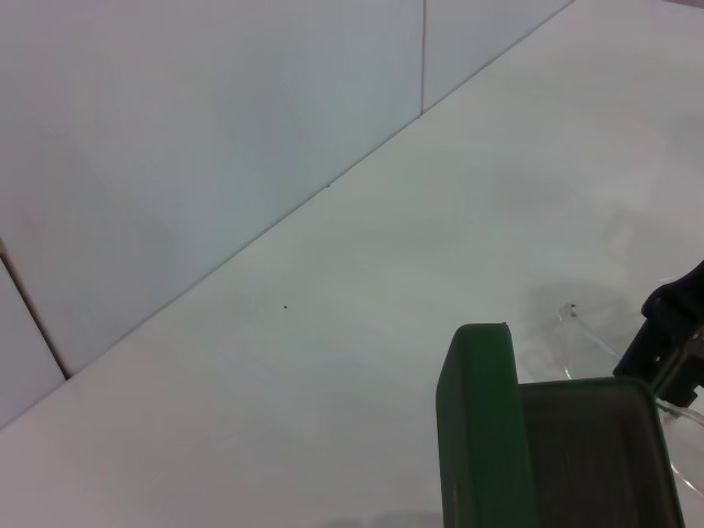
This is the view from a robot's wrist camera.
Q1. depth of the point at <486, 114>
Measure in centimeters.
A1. 64.4 cm.

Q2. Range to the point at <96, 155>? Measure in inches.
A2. 15.0 in.

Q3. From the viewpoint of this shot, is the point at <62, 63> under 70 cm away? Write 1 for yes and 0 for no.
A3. 1

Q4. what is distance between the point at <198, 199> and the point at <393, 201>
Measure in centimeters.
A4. 17.0 cm.

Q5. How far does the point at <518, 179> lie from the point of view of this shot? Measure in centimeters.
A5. 56.7 cm.

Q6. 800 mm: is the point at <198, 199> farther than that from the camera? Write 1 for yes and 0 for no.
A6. 0

